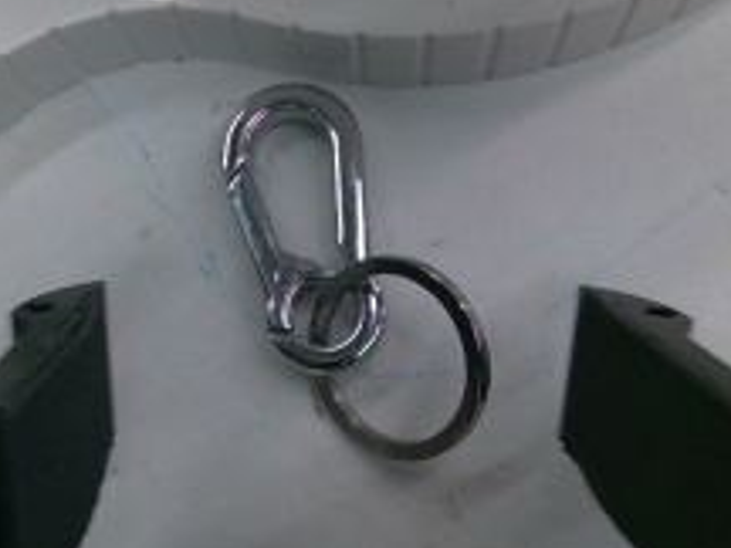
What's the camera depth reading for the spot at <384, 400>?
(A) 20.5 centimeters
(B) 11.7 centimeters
B
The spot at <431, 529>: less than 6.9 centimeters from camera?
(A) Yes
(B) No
B
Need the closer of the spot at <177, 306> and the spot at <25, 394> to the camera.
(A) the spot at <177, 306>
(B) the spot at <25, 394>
B
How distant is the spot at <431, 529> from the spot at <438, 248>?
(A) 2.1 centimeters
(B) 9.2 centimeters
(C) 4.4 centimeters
C
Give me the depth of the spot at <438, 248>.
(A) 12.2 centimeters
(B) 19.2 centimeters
A
